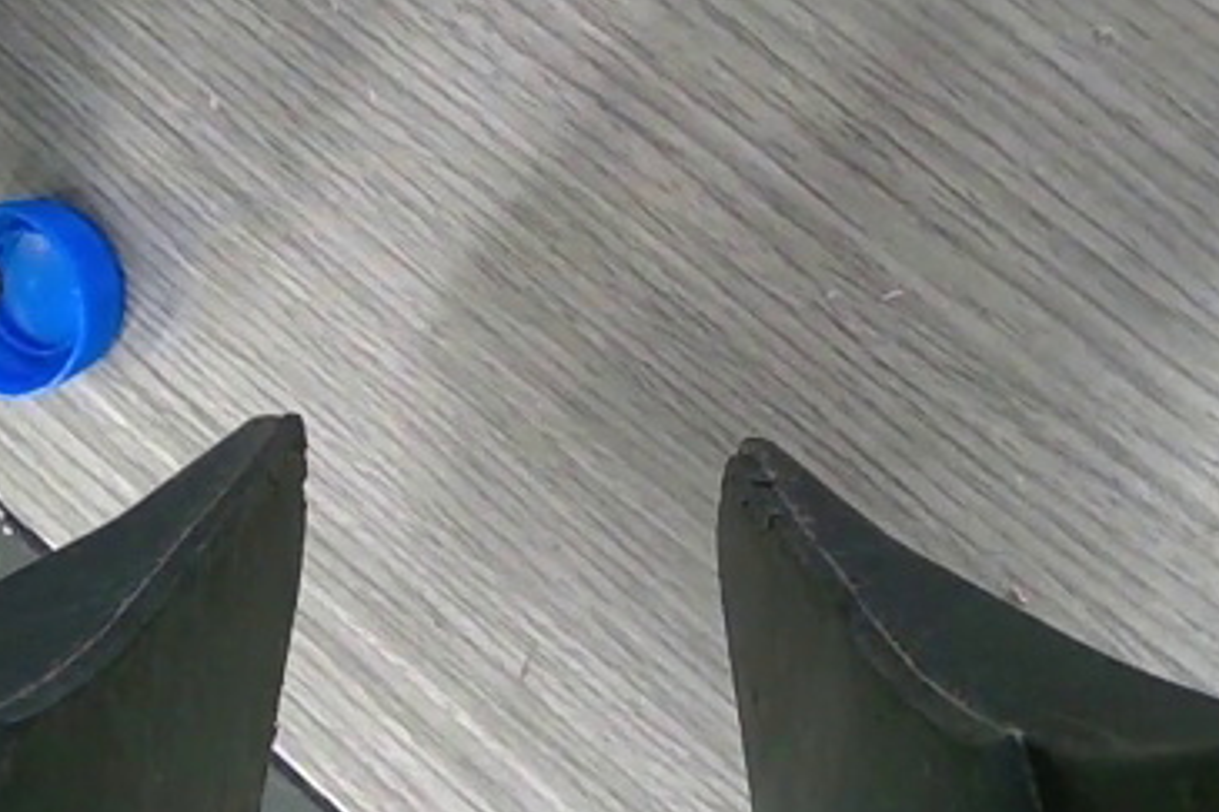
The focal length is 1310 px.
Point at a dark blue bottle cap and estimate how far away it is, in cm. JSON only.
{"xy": [61, 275], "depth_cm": 20.6}
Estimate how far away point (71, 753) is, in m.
0.076
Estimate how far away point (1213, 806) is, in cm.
4.5
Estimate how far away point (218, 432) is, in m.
0.210
